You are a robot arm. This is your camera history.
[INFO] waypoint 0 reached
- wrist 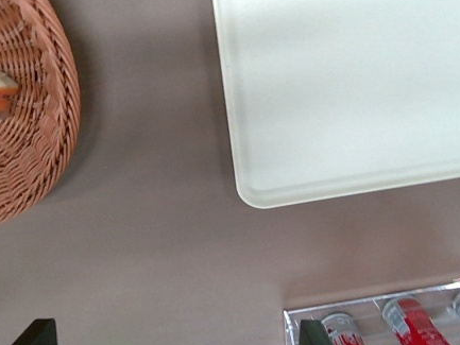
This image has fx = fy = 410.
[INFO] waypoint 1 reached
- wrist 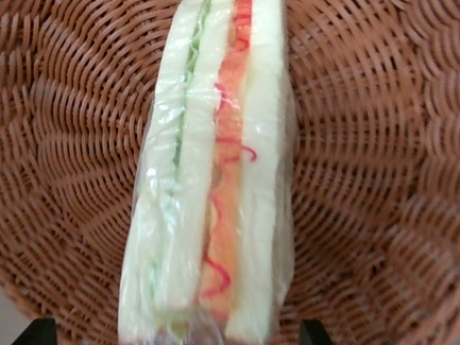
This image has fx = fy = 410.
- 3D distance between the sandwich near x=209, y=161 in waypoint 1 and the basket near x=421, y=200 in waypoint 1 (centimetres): 12.0
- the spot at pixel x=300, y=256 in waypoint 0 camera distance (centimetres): 52.0
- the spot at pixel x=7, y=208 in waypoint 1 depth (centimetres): 24.1
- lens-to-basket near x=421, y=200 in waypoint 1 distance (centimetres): 20.3
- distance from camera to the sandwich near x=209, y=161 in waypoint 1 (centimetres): 13.9
